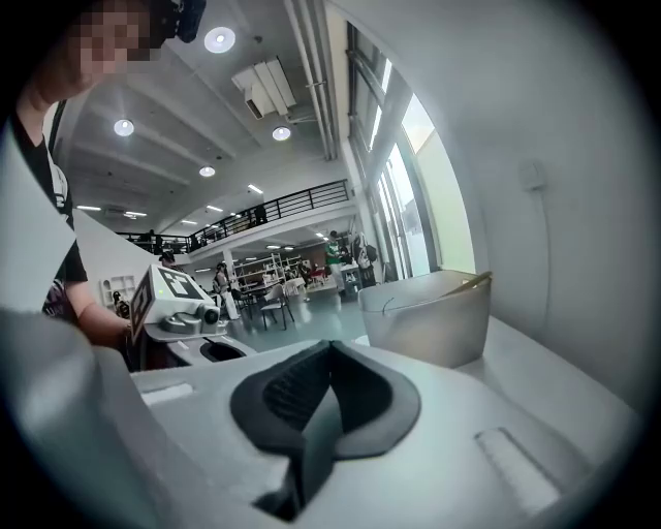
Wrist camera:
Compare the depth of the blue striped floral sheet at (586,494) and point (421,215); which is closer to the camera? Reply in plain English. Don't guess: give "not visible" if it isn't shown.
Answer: not visible
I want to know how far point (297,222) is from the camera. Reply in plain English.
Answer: Estimated at 4972 mm.
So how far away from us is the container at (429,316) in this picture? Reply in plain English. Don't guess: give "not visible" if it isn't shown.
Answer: It's roughly 314 mm from the lens.
